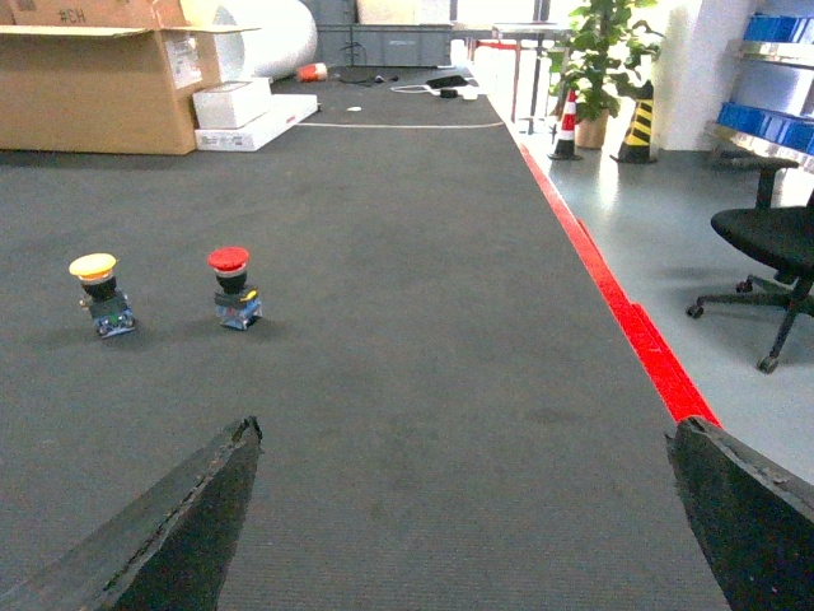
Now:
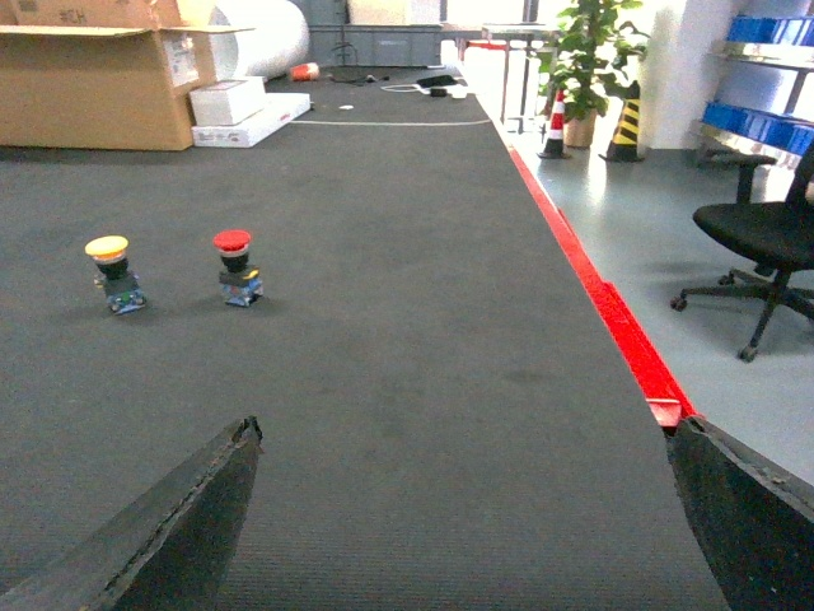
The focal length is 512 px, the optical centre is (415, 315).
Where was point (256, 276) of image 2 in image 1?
[254, 297]
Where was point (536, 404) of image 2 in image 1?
[563, 449]
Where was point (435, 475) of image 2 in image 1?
[451, 538]
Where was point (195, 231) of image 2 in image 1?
[193, 242]
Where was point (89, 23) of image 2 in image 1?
[88, 23]
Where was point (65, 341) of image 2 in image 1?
[46, 369]
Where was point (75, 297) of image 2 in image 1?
[61, 317]
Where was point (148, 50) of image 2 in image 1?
[148, 50]
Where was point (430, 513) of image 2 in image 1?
[446, 587]
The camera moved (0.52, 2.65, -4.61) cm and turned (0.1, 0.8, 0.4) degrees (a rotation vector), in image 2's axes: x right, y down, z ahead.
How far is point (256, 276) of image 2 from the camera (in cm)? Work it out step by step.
In image 1: (254, 297)
Lens distortion: small
With the camera's turn undone = (254, 297) rotated by (-0.1, -0.8, -0.4) degrees = (246, 299)
Disparity in y = 299 − 276 = 23 px
Pixels from centre = 299 − 315 = -16 px
Depth = (focal length × move down − pixels from centre × move ahead) ÷ disparity = (512 × 2.65 − (-16) × (-4.61)) ÷ 23 = (1356.8 − 73.76) ÷ 23 = 1283.04 ÷ 23 = 55.8 cm
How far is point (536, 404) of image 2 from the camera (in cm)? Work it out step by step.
In image 1: (563, 449)
Lens distortion: small
With the camera's turn undone = (563, 449) rotated by (-0.1, -0.8, -0.4) degrees = (556, 448)
Disparity in y = 448 − 404 = 44 px
Pixels from centre = 448 − 315 = 133 px
Depth = (focal length × move down − pixels from centre × move ahead) ÷ disparity = (512 × 2.65 − 133 × (-4.61)) ÷ 44 = (1356.8 − (-613.13)) ÷ 44 = 1969.93 ÷ 44 = 44.8 cm
